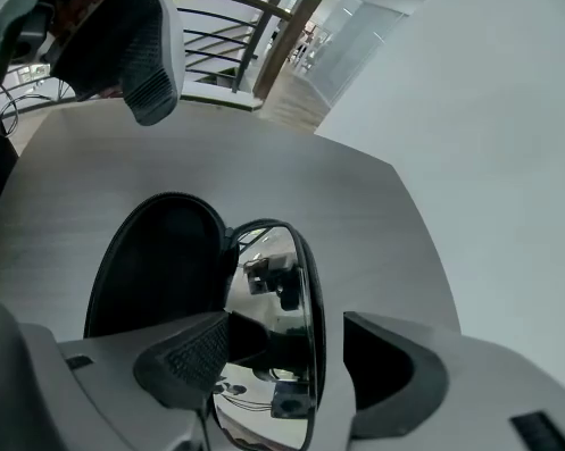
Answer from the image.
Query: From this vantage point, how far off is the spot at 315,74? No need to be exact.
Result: 3.11 m
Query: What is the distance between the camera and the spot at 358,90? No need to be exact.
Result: 0.55 m
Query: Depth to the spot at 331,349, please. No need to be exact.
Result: 0.14 m
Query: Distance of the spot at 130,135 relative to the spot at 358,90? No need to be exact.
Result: 0.77 m
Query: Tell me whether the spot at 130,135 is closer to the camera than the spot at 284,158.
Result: Yes
